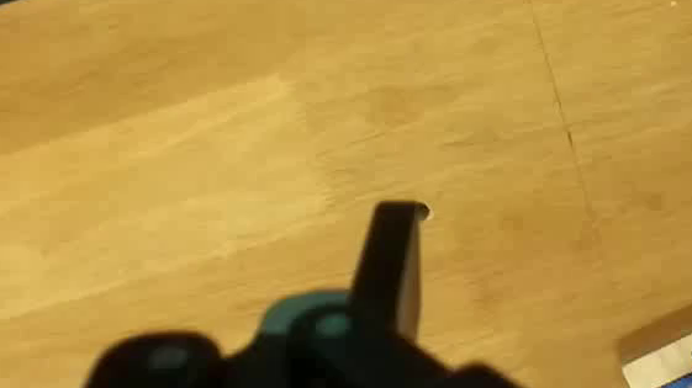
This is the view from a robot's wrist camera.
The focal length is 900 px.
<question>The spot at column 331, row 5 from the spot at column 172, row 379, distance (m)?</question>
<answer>roughly 0.341 m</answer>
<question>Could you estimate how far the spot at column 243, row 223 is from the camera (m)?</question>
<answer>roughly 0.458 m</answer>
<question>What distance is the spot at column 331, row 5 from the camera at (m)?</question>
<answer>roughly 0.430 m</answer>
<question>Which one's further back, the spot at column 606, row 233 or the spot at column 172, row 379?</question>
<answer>the spot at column 606, row 233</answer>
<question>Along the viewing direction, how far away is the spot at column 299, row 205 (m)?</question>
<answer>roughly 0.451 m</answer>
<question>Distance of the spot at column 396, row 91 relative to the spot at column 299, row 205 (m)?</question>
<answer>roughly 0.073 m</answer>
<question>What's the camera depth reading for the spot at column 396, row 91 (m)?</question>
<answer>roughly 0.433 m</answer>
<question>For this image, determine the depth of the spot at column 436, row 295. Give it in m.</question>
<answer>roughly 0.449 m</answer>
